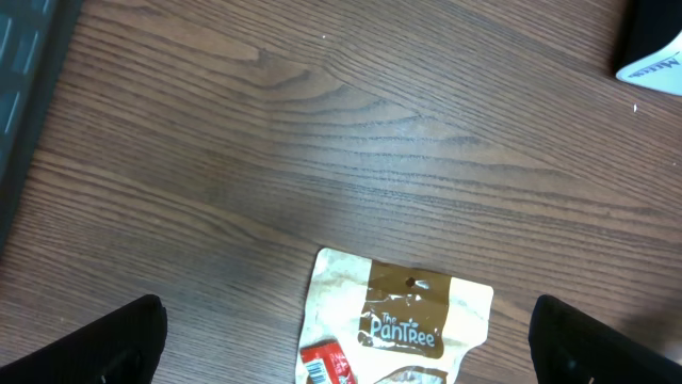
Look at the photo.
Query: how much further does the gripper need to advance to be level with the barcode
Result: The barcode is 10.7 centimetres ahead.
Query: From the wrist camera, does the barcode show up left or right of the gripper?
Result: Hmm, left.
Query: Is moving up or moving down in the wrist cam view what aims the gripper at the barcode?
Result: Down, in its own frame.
